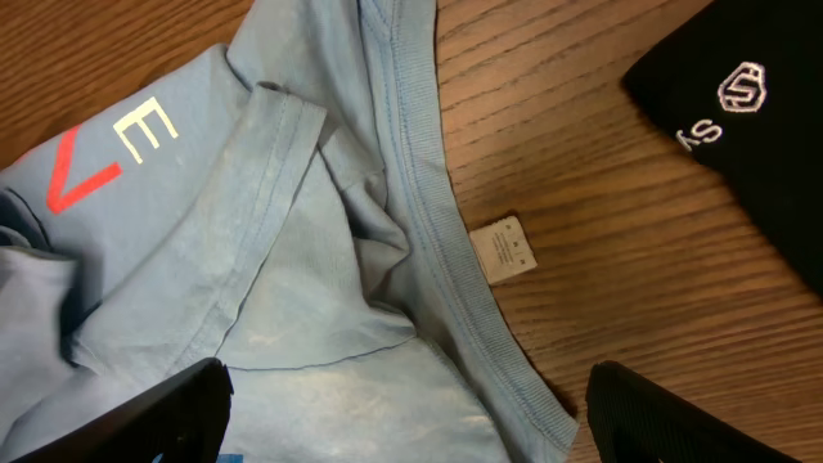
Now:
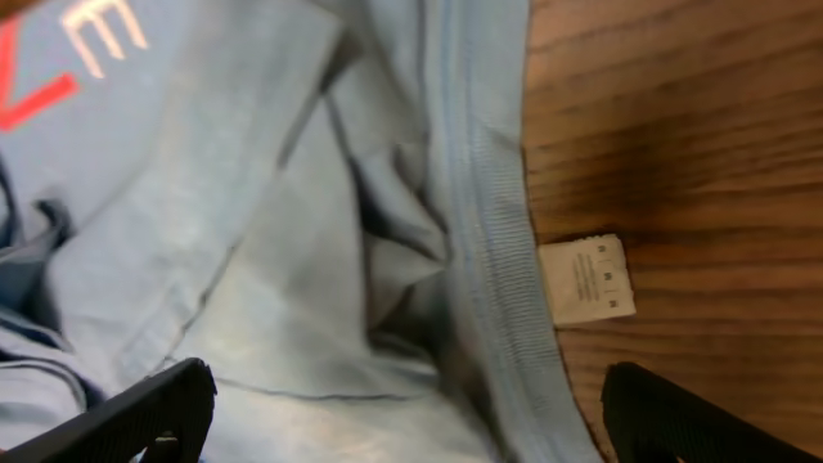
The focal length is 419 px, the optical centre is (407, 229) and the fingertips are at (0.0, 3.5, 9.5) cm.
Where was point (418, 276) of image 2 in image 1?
[393, 262]
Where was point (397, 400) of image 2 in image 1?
[390, 349]
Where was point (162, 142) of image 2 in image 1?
[206, 197]
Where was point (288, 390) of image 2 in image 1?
[311, 362]
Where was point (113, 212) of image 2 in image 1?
[158, 259]
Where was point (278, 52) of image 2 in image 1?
[292, 131]
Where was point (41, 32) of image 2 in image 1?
[95, 136]
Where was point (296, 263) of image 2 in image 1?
[309, 264]
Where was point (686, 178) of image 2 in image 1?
[548, 173]
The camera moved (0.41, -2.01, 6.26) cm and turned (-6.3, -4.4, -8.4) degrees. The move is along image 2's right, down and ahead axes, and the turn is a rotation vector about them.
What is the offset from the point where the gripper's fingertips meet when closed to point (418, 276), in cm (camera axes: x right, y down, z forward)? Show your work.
Same point in image 1: (393, 262)
Lens distortion: small
With the camera's turn undone = (393, 262) rotated by (6.3, 4.4, 8.4) degrees = (424, 216)
Parallax in y = 216 - 276 = -60 px
Pixels from centre = 216 - 229 = -13 px
Depth = (focal length × move down - pixels from centre × move ahead) / parallax = (419 × (-2.01) - (-13) × 6.26) / (-60) = (-842.19 - (-81.38)) / (-60) = -760.81 / (-60) = 12.7 cm
Right of the camera = (x - centre x) × depth / focal length = (418 - 407) × 12.7 / 419 = 0.3 cm
Down from the camera = (y - centre y) × depth / focal length = (276 - 229) × 12.7 / 419 = 1.4 cm
From the fingertips = (right, down, depth) - fingertips = (0.3, 1.4, 12.7) - (0.0, 3.5, 9.5) = (0.3, -2.1, 3.2) cm
Would the fingertips close on that exact spot? no
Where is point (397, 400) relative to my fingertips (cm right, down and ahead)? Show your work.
Same point in image 1: (390, 349)
Lens distortion: small
With the camera's turn undone = (390, 349) rotated by (6.3, 4.4, 8.4) degrees = (409, 299)
Parallax in y = 299 - 400 = -101 px
Pixels from centre = 299 - 229 = 70 px
Depth = (focal length × move down - pixels from centre × move ahead) / parallax = (419 × (-2.01) - 70 × 6.26) / (-101) = (-842.19 - 438.2) / (-101) = -1280.39 / (-101) = 12.7 cm
Right of the camera = (x - centre x) × depth / focal length = (397 - 407) × 12.7 / 419 = -0.3 cm
Down from the camera = (y - centre y) × depth / focal length = (400 - 229) × 12.7 / 419 = 5.2 cm
From the fingertips = (right, down, depth) - fingertips = (-0.3, 5.2, 12.7) - (0.0, 3.5, 9.5) = (-0.3, 1.7, 3.2) cm
Would the fingertips close on that exact spot? no
